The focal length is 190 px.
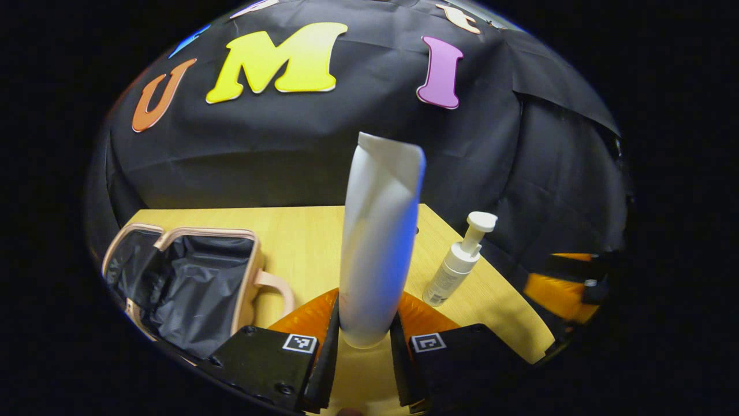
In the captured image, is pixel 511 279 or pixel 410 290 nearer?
pixel 410 290

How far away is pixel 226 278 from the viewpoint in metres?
0.230

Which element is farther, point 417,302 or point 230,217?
point 230,217

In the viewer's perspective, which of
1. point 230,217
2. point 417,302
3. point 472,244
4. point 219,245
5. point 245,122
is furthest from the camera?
point 230,217

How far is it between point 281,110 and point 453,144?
0.490 meters

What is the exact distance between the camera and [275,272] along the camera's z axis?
0.281 meters

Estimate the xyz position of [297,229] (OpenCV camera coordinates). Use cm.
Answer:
(-16.7, 5.2, 40.3)

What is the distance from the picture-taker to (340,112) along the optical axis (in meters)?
0.372

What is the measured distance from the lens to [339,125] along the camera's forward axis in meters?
0.388

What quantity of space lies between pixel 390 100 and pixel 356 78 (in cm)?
10.9

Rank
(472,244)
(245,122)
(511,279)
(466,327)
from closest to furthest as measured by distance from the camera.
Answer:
(466,327) → (472,244) → (245,122) → (511,279)

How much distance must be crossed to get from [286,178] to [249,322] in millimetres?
374

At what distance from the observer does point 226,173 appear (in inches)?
14.27

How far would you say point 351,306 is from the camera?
0.294 feet

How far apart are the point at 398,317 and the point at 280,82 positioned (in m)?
0.509

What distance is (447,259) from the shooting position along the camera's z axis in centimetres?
21.5

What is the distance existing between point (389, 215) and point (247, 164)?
0.455 m

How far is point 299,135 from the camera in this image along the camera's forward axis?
1.233 feet

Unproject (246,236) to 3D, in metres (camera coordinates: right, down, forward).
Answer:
(-0.215, 0.053, 0.268)

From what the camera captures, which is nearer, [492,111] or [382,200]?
[382,200]

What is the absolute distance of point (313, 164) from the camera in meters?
0.426

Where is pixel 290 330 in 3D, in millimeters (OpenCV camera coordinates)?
(-43, 76, 73)

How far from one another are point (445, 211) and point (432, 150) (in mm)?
260
